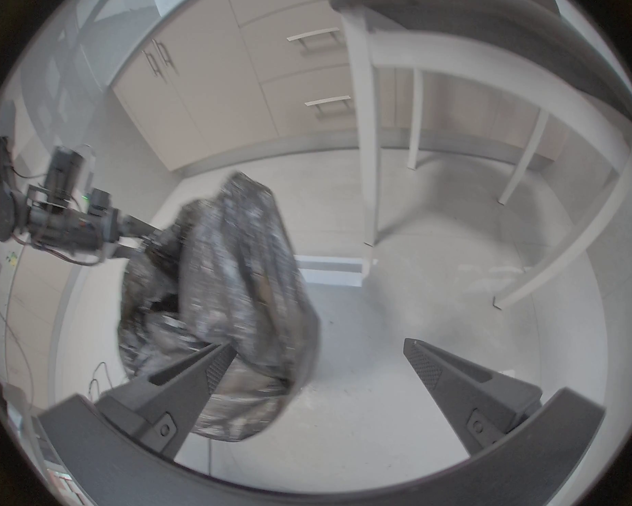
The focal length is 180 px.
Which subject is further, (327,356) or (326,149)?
(326,149)

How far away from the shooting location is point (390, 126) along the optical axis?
20.59 inches

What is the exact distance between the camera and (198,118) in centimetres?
56.6

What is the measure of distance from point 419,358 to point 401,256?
1.135 feet

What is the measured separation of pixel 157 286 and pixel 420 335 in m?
0.437

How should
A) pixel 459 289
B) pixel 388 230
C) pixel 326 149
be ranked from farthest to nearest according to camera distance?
pixel 326 149 → pixel 388 230 → pixel 459 289

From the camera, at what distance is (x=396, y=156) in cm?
59.5

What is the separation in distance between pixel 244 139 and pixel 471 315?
3.184 ft

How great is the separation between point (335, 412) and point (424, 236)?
1.412 feet

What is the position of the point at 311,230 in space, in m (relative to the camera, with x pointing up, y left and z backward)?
(0.061, 0.012, -0.482)

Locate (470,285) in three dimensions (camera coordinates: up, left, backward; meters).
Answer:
(-0.072, -0.341, -0.307)

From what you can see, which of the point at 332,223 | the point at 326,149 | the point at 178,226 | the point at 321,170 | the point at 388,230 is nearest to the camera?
the point at 178,226

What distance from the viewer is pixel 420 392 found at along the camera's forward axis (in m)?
0.232

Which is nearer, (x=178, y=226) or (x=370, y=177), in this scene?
(x=178, y=226)

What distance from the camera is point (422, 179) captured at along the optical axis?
0.503 meters

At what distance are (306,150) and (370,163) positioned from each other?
60.9 cm

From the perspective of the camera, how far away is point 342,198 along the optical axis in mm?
525

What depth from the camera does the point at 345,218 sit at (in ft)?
1.576

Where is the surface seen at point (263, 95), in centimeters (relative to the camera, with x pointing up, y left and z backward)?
(56.6, 19.1, -49.2)

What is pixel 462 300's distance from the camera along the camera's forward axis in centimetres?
29.7

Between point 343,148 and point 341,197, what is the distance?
329 mm

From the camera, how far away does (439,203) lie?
17.29 inches

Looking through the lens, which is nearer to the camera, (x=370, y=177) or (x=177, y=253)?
(x=177, y=253)
